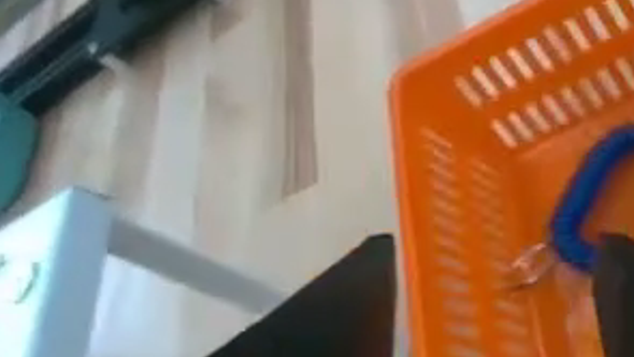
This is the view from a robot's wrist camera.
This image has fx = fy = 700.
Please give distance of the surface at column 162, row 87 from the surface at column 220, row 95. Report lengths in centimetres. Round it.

7 centimetres.

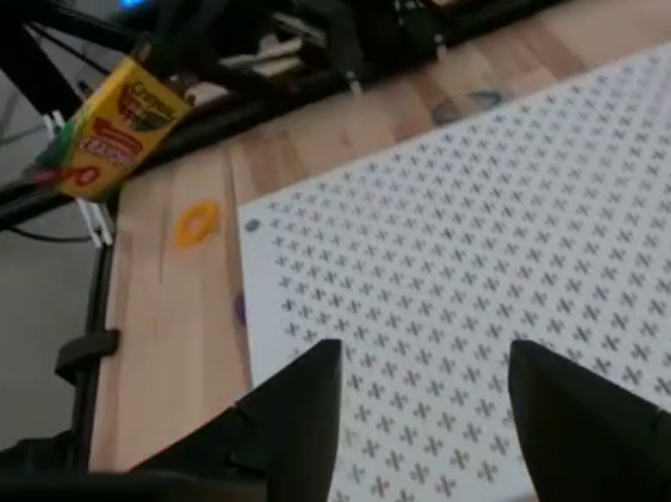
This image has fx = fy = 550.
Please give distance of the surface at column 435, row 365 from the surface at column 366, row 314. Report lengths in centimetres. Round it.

5 centimetres.

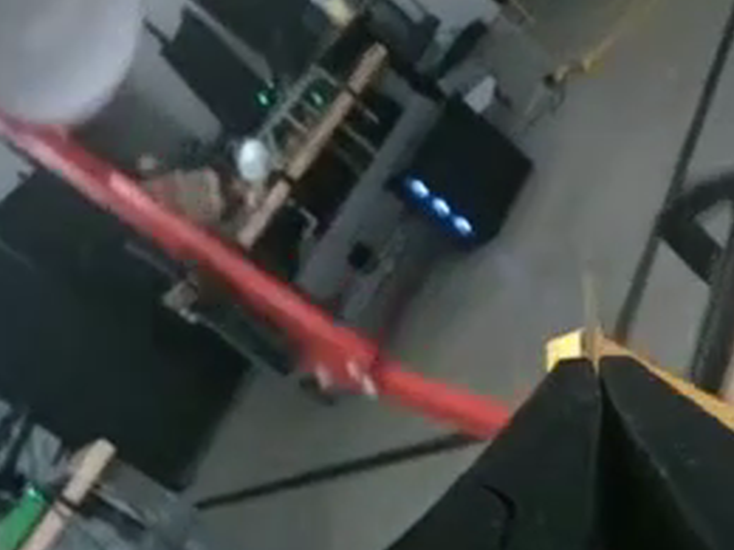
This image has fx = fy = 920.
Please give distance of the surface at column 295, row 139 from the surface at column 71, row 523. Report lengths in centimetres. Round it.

171 centimetres.

